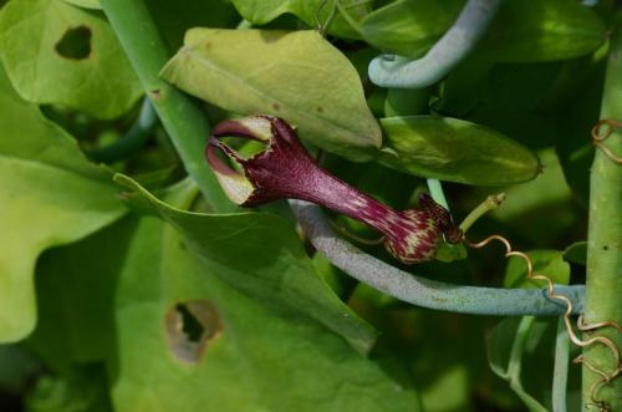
The green leaf near 261,262 is at a depth of 7.6 inches.
Relative to the camera, the hole in leaf near 192,329 is deeper than the curved flower tube near 320,188 by 2.0 inches.
The spot at 97,299 has a depth from the camera of 9.2 inches.
From where the picture was taken, the spot at 255,242 is about 7.4 inches away.
In this image, the depth of the spot at 90,178 is roughly 8.5 inches.
The depth of the spot at 131,20 is 7.4 inches.
Going straight from the curved flower tube near 320,188 to the hole in leaf near 192,329 covers 2.3 inches.
